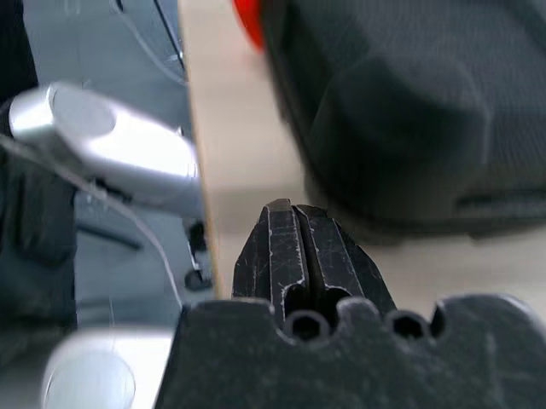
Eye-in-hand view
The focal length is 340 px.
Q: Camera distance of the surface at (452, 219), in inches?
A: Maybe 3.7 in.
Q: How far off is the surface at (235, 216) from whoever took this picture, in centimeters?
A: It's roughly 12.5 cm from the lens.
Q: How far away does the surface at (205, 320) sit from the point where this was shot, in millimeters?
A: Roughly 52 mm.
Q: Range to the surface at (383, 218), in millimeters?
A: Maybe 101 mm.
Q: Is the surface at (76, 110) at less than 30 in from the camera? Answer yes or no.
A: yes
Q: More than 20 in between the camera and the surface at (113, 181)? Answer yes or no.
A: no
